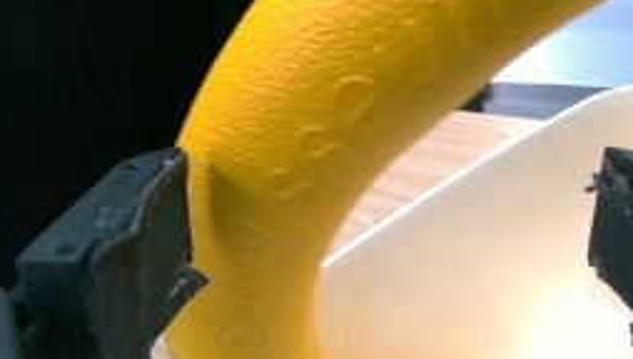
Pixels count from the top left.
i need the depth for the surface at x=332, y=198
12.2 cm
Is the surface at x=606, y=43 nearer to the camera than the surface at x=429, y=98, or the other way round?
the surface at x=429, y=98
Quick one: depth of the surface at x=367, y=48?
8.7 cm
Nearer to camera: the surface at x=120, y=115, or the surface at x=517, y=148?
the surface at x=517, y=148
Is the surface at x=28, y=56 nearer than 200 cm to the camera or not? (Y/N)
Y
